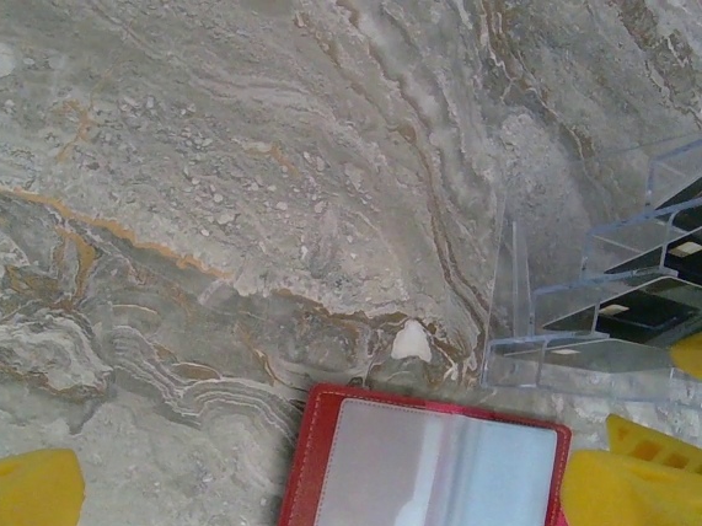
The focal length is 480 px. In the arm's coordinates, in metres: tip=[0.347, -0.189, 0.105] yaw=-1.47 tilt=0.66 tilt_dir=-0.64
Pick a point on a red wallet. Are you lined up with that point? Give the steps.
Red wallet: pixel (413, 494)
Going straight down, the gripper lands at: (207, 399)
Gap right in the image: about 0.089 m
Gap up in the image: about -0.048 m
Image right, in the arm's axes = (cos(yaw), sin(yaw)) = (cos(-1.47), sin(-1.47)) = (0.101, -0.995)
Image up, in the arm's axes = (-sin(yaw), cos(yaw)) = (0.995, 0.101)
Move = gap right * image right + gap up * image up = 0.089 * (0.101, -0.995) + (-0.048) * (0.995, 0.101) = (-0.039, -0.093) m
Goal = tip + move = (0.347, -0.189) + (-0.039, -0.093) = (0.308, -0.282) m
Length of the move = sqrt((-0.039)^2 + (-0.093)^2) = 0.101 m
Lined up (within 0.02 m)? 0.101 >= 0.02, so no
